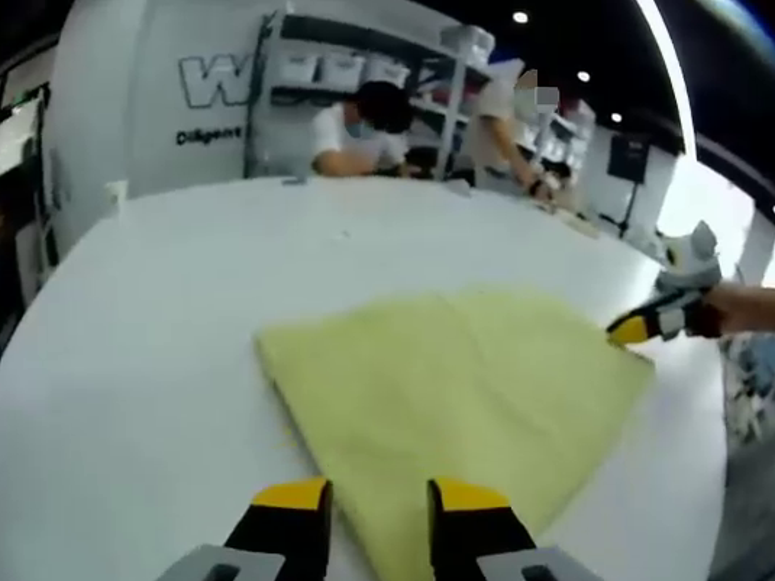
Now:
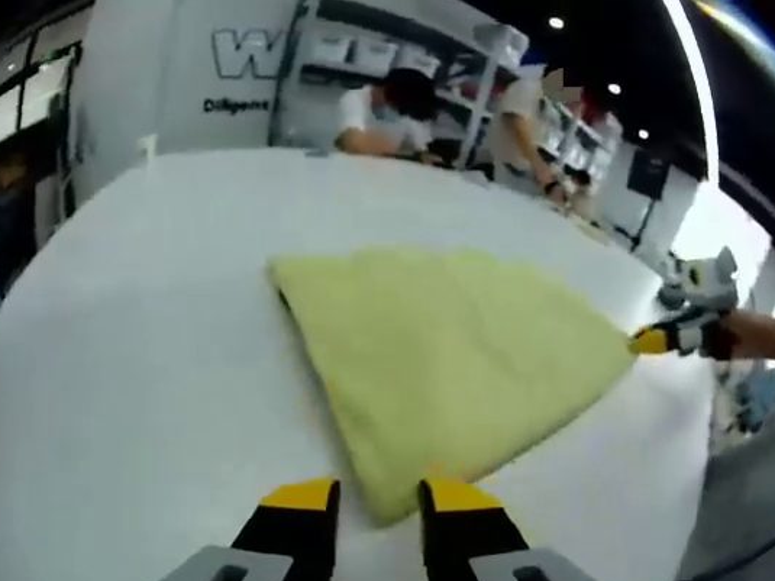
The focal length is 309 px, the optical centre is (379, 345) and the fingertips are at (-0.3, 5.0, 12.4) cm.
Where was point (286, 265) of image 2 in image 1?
[273, 341]
